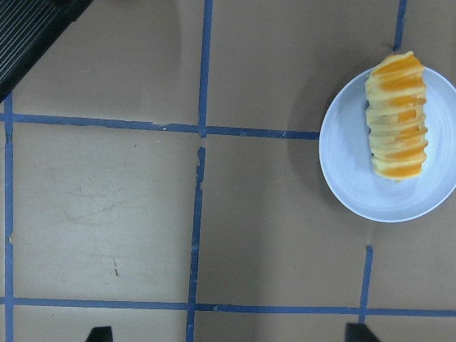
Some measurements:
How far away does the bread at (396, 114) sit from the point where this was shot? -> about 0.439 meters
